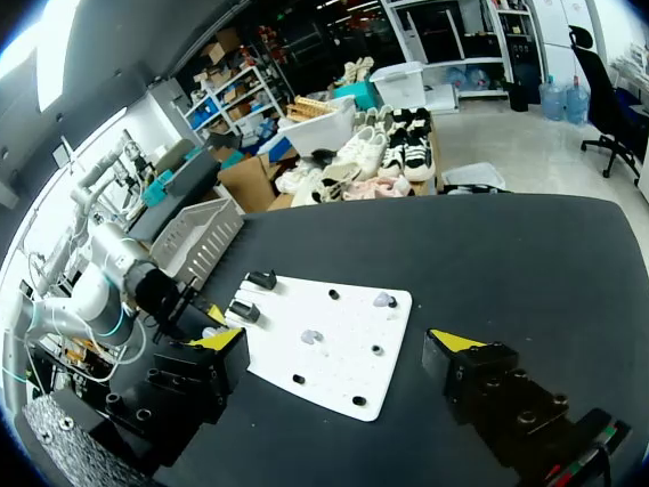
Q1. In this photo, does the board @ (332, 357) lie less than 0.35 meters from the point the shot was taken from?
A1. Yes

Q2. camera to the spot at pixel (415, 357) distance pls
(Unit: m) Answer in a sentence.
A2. I'd say 0.22 meters.

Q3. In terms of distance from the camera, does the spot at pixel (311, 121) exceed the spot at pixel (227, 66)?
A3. No

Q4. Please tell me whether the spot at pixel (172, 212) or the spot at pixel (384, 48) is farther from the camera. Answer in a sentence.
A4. The spot at pixel (384, 48), it's more distant.

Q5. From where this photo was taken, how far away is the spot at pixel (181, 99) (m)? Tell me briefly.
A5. 3.82 meters from the camera.

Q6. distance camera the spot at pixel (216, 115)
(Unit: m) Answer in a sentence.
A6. I'd estimate 3.63 meters.

